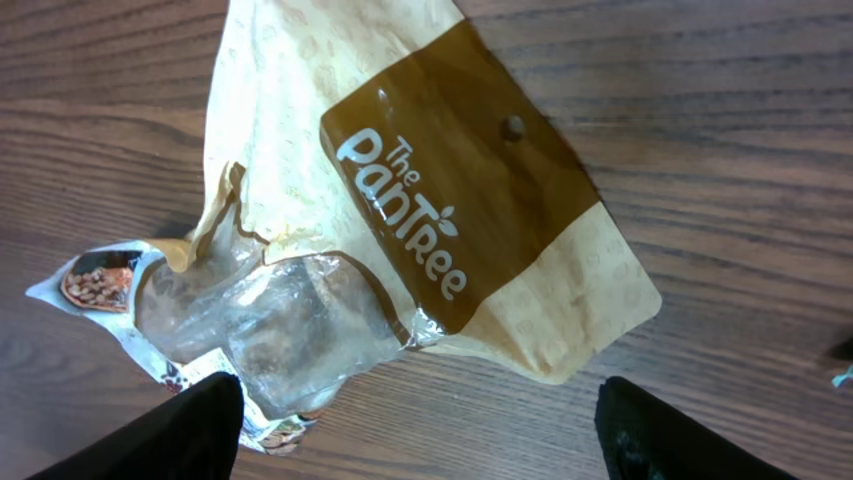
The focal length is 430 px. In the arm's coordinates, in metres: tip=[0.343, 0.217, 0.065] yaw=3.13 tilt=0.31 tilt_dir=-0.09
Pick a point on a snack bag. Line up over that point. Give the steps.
Snack bag: pixel (433, 218)
Spot straight below the gripper: (465, 300)
Gap right in the picture ≈ -0.012 m
Gap up in the picture ≈ 0.024 m
Picture right, in the arm's axes = (cos(yaw), sin(yaw)) = (cos(3.13), sin(3.13)) = (-1.000, 0.012)
Picture up, in the arm's axes = (-sin(yaw), cos(yaw)) = (-0.012, -1.000)
Move = gap right · picture right + gap up · picture up = -0.012 · (-1.000, 0.012) + 0.024 · (-0.012, -1.000) = (0.012, -0.024) m
Target = tip + move = (0.343, 0.217) + (0.012, -0.024) = (0.355, 0.193) m
Length of the move = √(0.012² + (-0.024)²) = 0.027 m
Lined up before the move (within 0.02 m)? 0.027 ≥ 0.02, so no
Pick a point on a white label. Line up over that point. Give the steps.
White label: pixel (211, 359)
Spot straight below the gripper: (465, 300)
Gap right in the picture ≈ -0.098 m
Gap up in the picture ≈ -0.040 m
Picture right, in the arm's axes = (cos(yaw), sin(yaw)) = (cos(3.13), sin(3.13)) = (-1.000, 0.012)
Picture up, in the arm's axes = (-sin(yaw), cos(yaw)) = (-0.012, -1.000)
Move = gap right · picture right + gap up · picture up = -0.098 · (-1.000, 0.012) + (-0.040) · (-0.012, -1.000) = (0.098, 0.039) m
Target = tip + move = (0.343, 0.217) + (0.098, 0.039) = (0.441, 0.256) m
Length of the move = √(0.098² + 0.039²) = 0.105 m
Lined up before the move (within 0.02 m)? 0.105 ≥ 0.02, so no
